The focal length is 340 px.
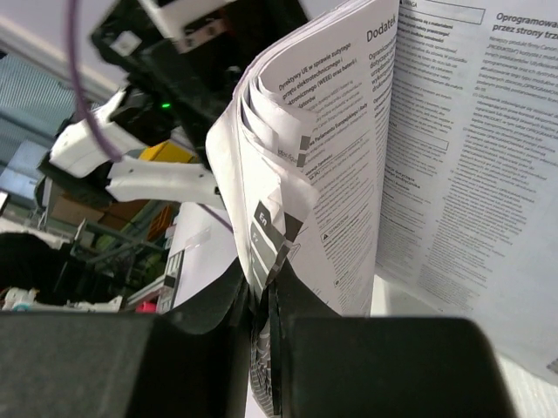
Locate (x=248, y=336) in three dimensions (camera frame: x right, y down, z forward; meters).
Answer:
(-0.009, 0.034, 0.095)

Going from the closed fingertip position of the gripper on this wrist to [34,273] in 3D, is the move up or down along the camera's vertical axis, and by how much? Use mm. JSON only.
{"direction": "down", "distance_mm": 354}

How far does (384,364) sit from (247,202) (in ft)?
0.245

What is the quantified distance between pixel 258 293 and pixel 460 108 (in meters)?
0.145

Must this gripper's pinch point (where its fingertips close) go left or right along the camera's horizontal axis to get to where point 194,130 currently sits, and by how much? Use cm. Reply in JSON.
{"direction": "left", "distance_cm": 5.9}

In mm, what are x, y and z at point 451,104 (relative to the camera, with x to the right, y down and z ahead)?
(88, -57, 174)

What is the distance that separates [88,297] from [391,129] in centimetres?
261.7

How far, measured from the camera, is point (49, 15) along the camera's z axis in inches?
26.04

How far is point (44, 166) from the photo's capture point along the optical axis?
19.30 inches

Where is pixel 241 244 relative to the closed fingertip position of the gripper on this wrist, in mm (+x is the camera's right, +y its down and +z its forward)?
(-5, -8, -47)

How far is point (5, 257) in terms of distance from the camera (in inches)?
79.48

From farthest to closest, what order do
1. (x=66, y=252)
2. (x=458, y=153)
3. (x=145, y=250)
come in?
(x=145, y=250) → (x=66, y=252) → (x=458, y=153)

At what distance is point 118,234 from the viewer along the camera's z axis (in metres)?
3.355

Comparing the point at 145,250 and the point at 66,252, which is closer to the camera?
the point at 66,252

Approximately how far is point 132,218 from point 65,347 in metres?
5.151

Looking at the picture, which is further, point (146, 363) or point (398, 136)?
point (398, 136)

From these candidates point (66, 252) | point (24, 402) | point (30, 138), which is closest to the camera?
point (24, 402)

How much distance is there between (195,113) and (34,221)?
11.153 ft

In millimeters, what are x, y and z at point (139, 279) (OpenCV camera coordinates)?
(-1458, 676, 3537)

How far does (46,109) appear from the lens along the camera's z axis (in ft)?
12.206

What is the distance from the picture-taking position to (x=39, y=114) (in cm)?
374.5

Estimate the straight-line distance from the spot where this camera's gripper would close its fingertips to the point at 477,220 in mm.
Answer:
148

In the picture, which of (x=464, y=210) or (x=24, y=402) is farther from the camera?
(x=464, y=210)

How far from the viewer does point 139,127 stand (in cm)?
38.2

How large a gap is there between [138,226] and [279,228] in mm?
4740

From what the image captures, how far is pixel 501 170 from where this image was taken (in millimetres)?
181

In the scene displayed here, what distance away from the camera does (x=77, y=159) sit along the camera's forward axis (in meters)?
0.484
